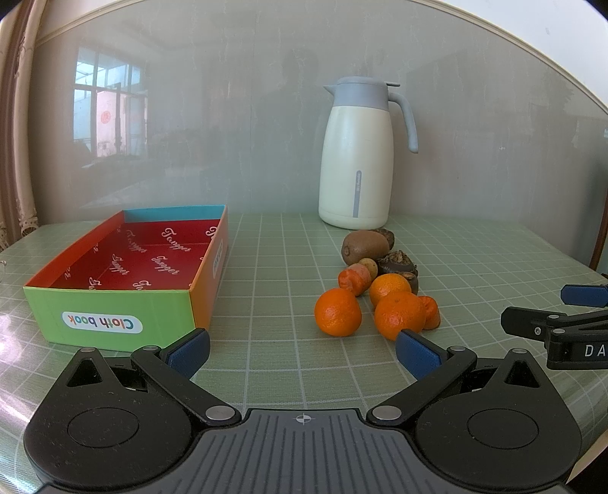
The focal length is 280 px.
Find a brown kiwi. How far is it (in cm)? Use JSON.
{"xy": [360, 244], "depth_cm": 32.1}
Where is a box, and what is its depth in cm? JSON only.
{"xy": [138, 282], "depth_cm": 28.4}
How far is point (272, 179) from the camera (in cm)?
55.1
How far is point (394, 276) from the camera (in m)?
0.250
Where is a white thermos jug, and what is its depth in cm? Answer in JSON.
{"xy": [355, 186], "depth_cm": 44.1}
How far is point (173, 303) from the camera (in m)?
0.173
